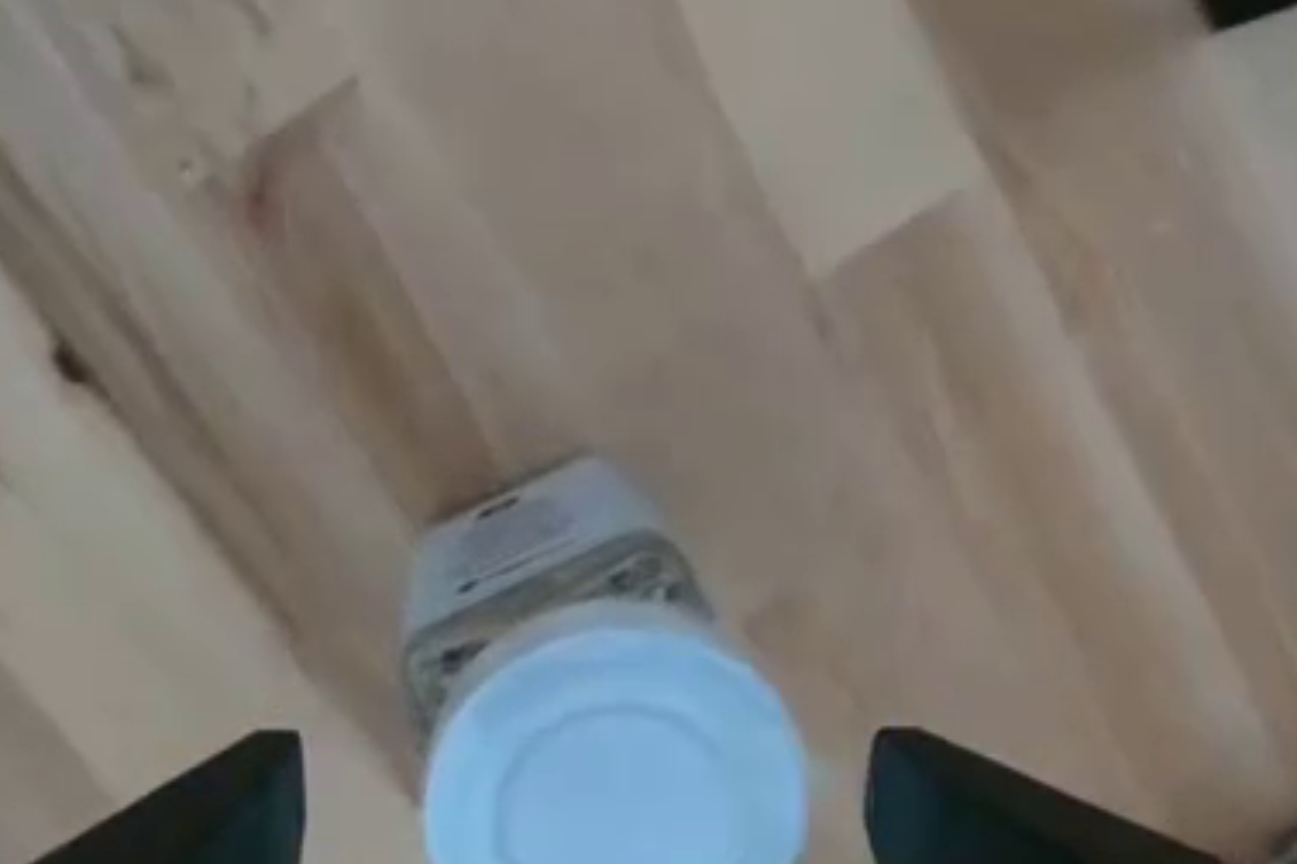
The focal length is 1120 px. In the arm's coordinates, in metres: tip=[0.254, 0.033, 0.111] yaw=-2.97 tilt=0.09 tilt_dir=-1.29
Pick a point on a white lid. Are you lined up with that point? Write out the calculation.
White lid: at (607, 789)
Spot straight below the gripper: (596, 704)
Offset right in the picture: about 0.002 m
Offset up in the picture: about -0.011 m
Picture right, in the arm's axes = (cos(yaw), sin(yaw)) = (cos(-2.97), sin(-2.97)) = (-0.985, -0.171)
Picture up, in the arm's axes = (-sin(yaw), cos(yaw)) = (0.171, -0.985)
Move = offset right * picture right + offset up * picture up = 0.002 * (-0.985, -0.171) + (-0.011) * (0.171, -0.985) = (-0.004, 0.010) m
Goal = tip + move = (0.254, 0.033) + (-0.004, 0.010) = (0.250, 0.043) m
Length of the move = sqrt((-0.004)^2 + 0.010^2) = 0.011 m
Lined up (within 0.02 m)? 0.011 < 0.02, so yes
